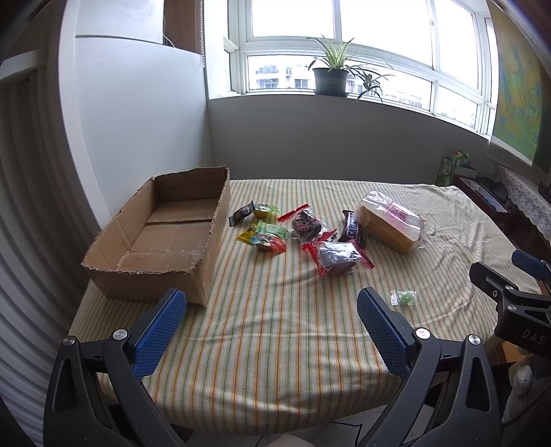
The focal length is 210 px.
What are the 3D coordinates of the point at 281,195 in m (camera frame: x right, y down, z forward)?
(0.021, -0.063, 0.407)

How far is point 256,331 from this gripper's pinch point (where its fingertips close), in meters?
0.089

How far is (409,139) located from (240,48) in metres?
1.232

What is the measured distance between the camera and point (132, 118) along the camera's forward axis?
321 millimetres

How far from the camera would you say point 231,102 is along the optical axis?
71.1cm

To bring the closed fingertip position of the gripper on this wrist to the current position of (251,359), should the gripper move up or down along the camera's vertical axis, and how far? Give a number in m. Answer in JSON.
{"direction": "down", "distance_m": 0.084}

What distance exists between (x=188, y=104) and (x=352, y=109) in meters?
0.607

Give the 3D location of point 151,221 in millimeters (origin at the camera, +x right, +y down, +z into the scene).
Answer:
(-218, -12, 342)

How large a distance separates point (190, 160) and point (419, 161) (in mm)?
988

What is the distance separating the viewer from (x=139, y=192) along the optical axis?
1.063 ft

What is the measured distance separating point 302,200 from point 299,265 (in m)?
0.165

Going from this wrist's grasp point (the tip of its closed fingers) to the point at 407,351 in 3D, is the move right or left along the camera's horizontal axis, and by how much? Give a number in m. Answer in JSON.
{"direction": "right", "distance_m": 0.050}

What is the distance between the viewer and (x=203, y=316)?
20.3cm

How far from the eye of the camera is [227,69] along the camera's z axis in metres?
1.101

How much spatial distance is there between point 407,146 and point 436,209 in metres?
0.572

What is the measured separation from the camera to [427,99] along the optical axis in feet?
3.885

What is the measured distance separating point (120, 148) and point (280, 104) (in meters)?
0.608

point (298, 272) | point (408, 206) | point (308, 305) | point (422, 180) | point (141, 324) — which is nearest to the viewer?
point (141, 324)

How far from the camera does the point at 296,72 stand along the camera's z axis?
1229 millimetres

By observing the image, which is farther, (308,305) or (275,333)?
(308,305)

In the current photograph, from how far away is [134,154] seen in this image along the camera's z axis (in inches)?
13.85

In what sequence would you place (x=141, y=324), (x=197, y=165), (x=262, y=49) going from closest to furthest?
(x=141, y=324), (x=197, y=165), (x=262, y=49)

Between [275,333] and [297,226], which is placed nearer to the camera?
[275,333]

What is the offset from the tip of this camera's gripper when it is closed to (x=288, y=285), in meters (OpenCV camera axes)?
(0.020, 0.031, 0.105)

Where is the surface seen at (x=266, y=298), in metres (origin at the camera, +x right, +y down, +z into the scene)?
(-0.005, 0.077, 0.221)

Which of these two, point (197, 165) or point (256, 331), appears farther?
point (197, 165)

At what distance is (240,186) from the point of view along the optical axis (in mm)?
446
